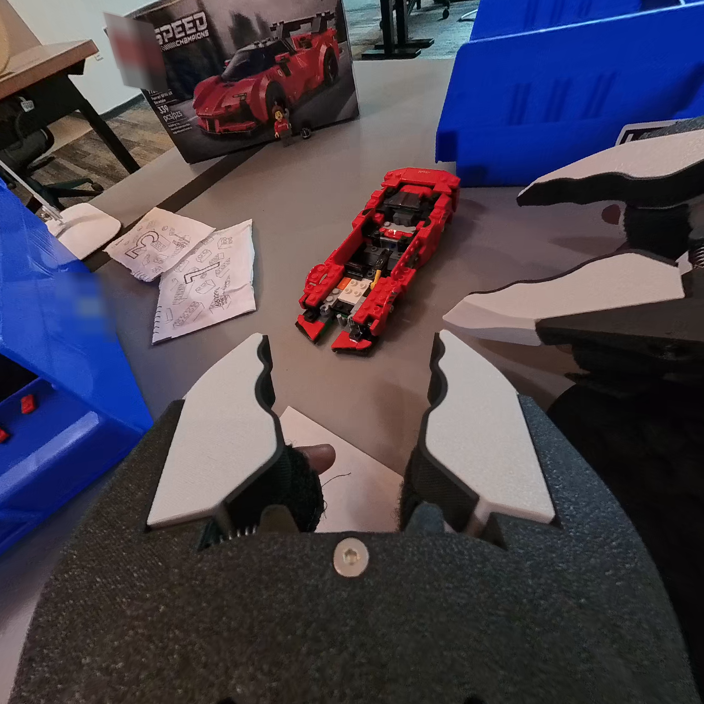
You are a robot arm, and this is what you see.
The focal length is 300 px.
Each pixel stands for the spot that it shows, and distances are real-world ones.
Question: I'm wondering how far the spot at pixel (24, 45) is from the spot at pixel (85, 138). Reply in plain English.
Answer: Looks like 0.691m.

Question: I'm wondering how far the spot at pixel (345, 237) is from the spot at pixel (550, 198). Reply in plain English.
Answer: Looks like 0.160m.

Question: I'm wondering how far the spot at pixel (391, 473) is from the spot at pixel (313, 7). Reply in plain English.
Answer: Looks like 0.470m.

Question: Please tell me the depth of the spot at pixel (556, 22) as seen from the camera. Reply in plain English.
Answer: 0.295m or so.

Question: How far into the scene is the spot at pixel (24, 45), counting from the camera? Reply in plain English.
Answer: That's 2.641m.

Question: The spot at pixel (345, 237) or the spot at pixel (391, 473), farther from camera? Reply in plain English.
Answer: Looks like the spot at pixel (345, 237).

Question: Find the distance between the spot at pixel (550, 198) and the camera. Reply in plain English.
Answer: 0.170m, roughly.

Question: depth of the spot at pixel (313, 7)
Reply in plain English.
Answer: Close to 0.319m.

